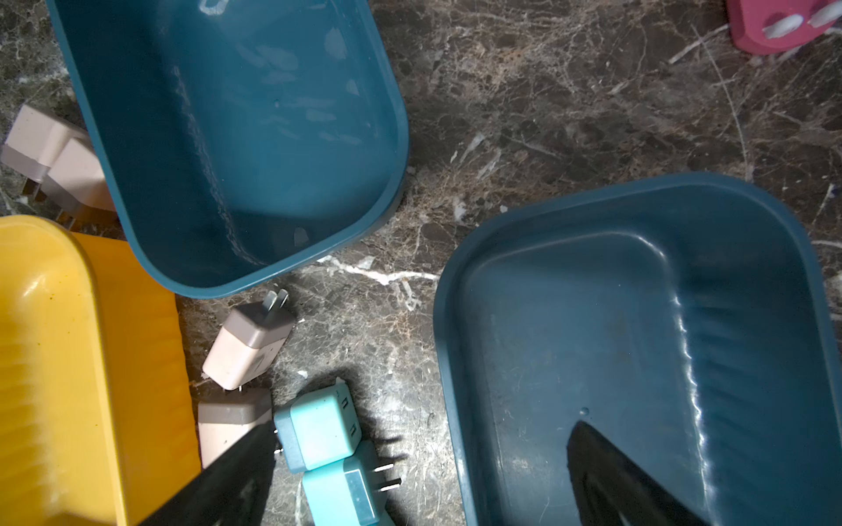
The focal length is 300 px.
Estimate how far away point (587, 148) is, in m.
0.197
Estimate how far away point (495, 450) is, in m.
0.199
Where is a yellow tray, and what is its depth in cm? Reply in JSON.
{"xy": [94, 428], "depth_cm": 24.0}
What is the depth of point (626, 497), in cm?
6.8
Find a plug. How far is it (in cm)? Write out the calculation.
Position in the image: (346, 488)
Edges: (302, 483), (400, 483)
Size in the image = 400 − 302 = 98 px
Physical size ≈ 6.4 cm
Distance from the camera = focal length × physical size ÷ size in the image = 300 × 6.4 ÷ 98 = 19.6 cm
